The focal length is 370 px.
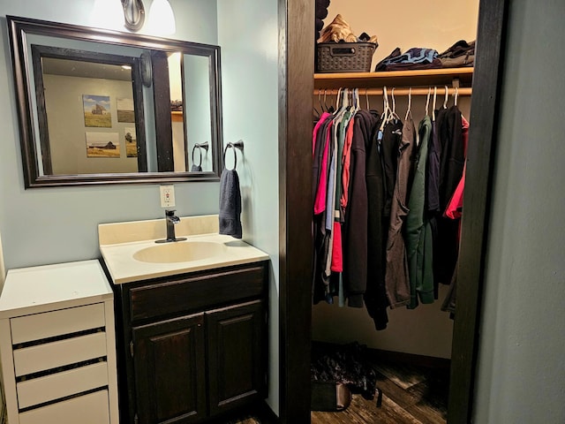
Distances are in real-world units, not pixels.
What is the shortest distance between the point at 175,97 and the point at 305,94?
0.95 m

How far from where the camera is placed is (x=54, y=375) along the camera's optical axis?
56.7 inches

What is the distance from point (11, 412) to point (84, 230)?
856 millimetres

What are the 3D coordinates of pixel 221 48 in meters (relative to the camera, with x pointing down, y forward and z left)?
(-0.95, 2.17, 0.36)

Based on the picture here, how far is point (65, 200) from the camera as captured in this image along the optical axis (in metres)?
1.89

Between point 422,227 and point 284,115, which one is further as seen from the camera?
point 422,227

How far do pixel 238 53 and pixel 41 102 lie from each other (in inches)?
39.0

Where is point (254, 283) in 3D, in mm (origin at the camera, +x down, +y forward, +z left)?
(338, 1775, 132)

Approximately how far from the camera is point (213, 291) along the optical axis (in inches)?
65.9

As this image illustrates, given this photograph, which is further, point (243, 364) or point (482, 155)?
point (243, 364)

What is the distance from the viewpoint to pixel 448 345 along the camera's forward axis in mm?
2297

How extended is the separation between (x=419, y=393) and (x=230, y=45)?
86.7 inches

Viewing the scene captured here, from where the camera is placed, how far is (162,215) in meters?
2.17

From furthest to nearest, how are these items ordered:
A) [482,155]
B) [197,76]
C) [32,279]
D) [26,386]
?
[197,76] > [32,279] > [26,386] > [482,155]

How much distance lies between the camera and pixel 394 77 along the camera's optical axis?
75.0 inches

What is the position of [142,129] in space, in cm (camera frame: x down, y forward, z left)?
(-45, 205, 77)

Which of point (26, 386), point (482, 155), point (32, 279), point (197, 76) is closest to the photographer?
point (482, 155)

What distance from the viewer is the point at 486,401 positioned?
929 millimetres

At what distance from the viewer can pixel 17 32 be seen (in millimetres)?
1698

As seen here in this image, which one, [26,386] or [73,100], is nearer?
[26,386]

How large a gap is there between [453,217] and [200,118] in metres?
1.48

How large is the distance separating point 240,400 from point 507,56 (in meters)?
1.74

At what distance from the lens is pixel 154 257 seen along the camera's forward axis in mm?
2010
